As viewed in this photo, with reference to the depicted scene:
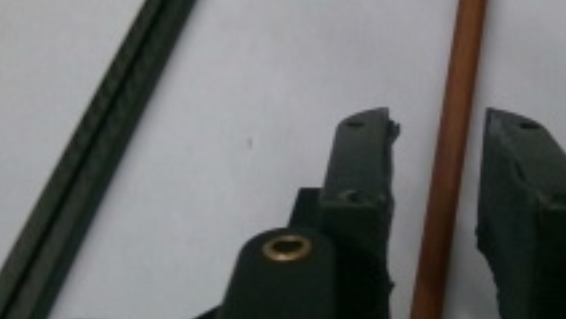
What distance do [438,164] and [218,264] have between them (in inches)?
2.09

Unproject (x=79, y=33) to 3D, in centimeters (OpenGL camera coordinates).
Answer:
(-5.3, 3.4, -16.4)

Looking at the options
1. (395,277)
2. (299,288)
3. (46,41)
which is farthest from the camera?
(46,41)

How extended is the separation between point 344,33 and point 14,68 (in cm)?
8.8

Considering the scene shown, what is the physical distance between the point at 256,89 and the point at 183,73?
0.020 meters

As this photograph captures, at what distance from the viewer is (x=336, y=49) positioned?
0.472ft

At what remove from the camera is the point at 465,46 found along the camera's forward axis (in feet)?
0.439

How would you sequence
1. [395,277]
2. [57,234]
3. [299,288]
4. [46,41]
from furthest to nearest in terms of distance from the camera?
1. [46,41]
2. [57,234]
3. [395,277]
4. [299,288]

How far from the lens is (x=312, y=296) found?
0.208 feet

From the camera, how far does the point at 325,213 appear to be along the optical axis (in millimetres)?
74

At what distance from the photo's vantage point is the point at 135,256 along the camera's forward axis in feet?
0.458

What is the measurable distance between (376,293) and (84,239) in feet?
0.290

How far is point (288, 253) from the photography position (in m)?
0.074

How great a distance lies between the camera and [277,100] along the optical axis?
0.143 meters

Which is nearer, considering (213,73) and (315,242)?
(315,242)

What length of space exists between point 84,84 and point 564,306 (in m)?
0.128

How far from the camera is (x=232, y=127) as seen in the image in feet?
0.473

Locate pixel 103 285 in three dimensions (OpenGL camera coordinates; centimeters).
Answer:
(-3.9, -2.7, -13.9)

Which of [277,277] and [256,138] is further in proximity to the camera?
[256,138]

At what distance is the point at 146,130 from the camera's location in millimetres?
150

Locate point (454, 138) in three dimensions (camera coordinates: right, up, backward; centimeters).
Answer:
(3.9, 0.5, -12.8)

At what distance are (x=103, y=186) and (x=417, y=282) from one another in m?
0.077

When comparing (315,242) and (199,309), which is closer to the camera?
(315,242)
